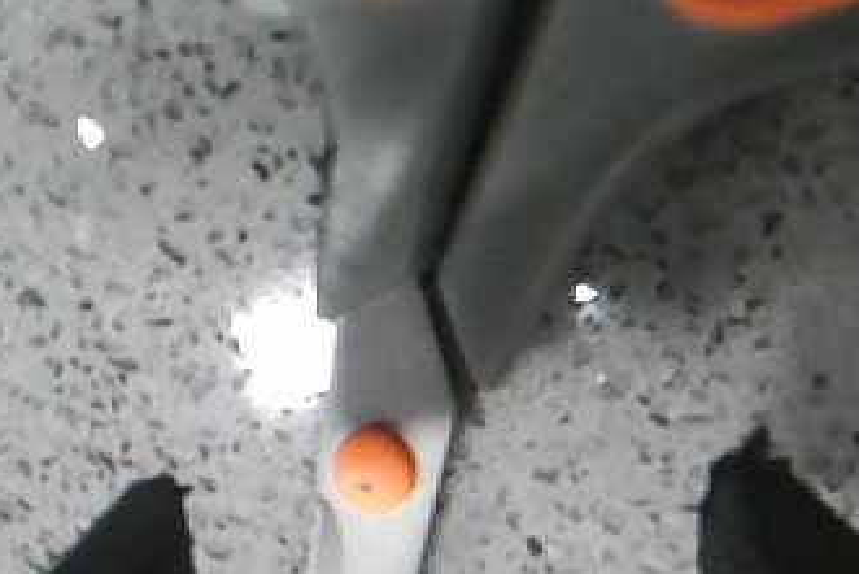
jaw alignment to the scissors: Right: 0.4 centimetres / up: 3.7 centimetres.
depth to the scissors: 12.8 centimetres.
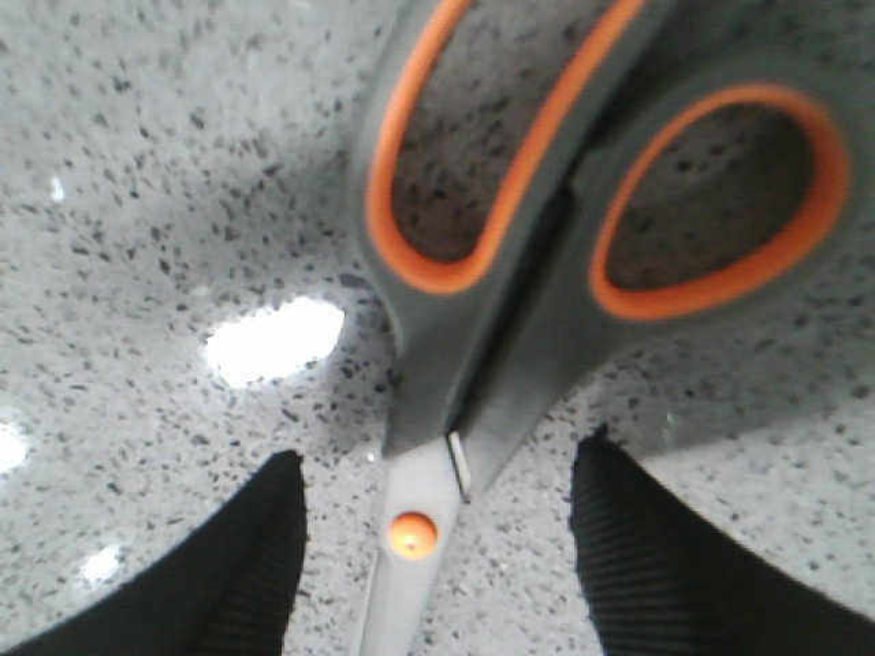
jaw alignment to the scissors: Right: 1.0 centimetres / up: 2.6 centimetres.
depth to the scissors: 12.1 centimetres.
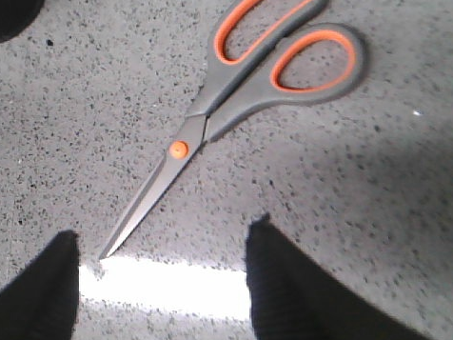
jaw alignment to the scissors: Right: 4.3 centimetres / up: 0.6 centimetres.
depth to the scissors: 25.5 centimetres.
